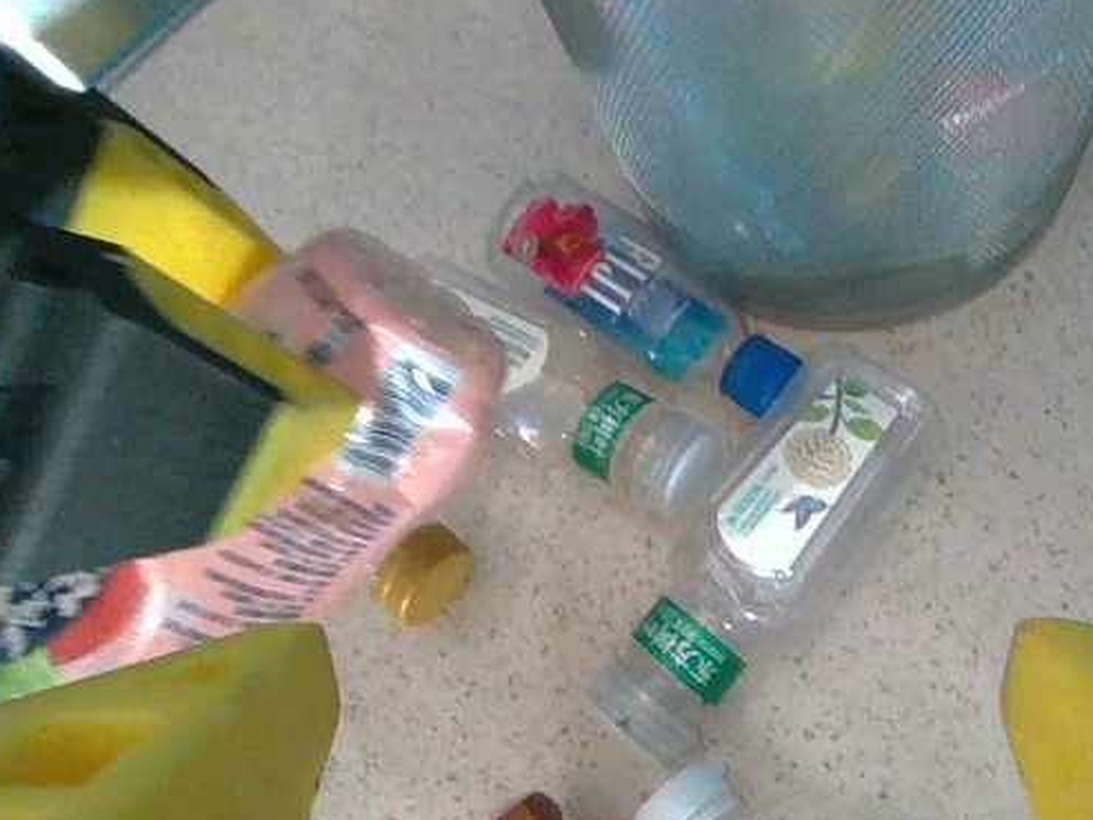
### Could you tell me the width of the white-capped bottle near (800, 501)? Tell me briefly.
roughly 4.6 cm

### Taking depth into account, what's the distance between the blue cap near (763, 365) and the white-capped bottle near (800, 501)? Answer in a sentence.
It comes to 6.8 cm.

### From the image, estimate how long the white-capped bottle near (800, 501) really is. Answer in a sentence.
It measures roughly 15.9 cm.

